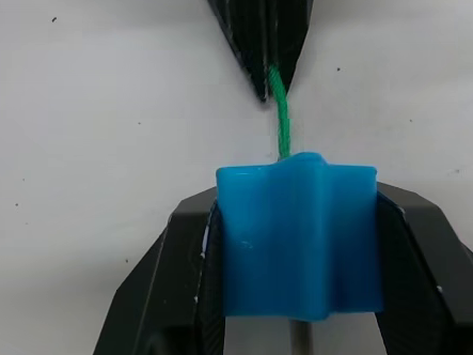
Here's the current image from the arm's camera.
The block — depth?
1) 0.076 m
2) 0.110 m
1) 0.076 m
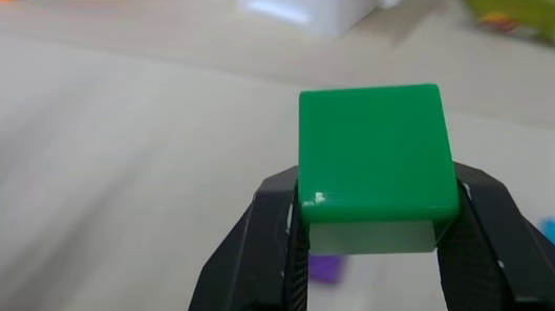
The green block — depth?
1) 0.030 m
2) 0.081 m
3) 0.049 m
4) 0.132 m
2) 0.081 m
